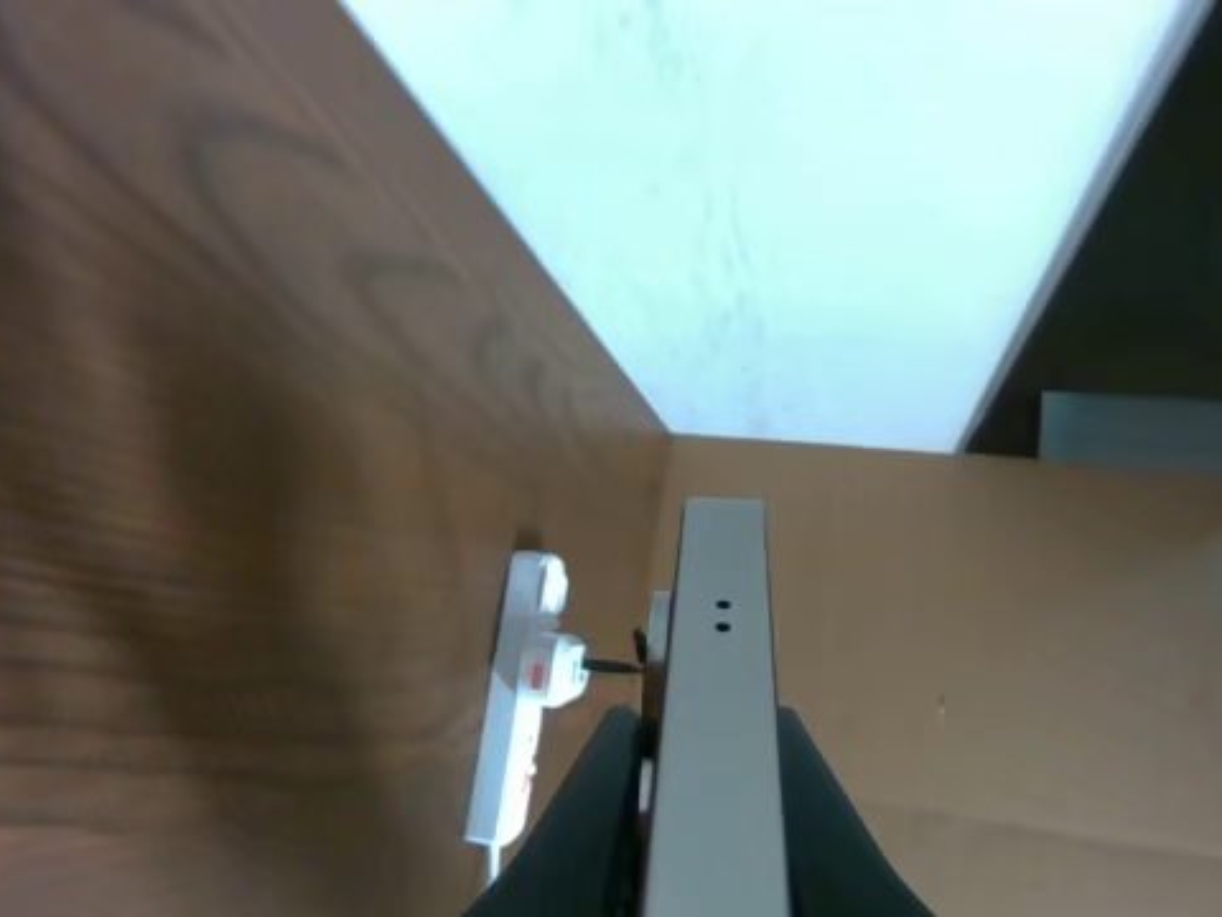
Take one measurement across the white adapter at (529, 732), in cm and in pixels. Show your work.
Actual size ≈ 20.6 cm
Edge pixels: (511, 842), (558, 558)
Size in pixels = √((558 − 511)² + (842 − 558)²) = 288 px
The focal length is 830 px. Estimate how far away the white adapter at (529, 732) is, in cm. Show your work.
Distance = focal length × actual size ÷ size in pixels = 830 × 20.6 ÷ 288 = 59.4 cm
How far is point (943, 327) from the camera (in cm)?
63.6
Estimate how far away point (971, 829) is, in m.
0.88
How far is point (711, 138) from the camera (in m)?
0.44
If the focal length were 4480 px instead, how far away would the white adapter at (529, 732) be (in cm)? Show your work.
Distance = focal length × actual size ÷ size in pixels = 4480 × 20.6 ÷ 288 = 320.4 cm
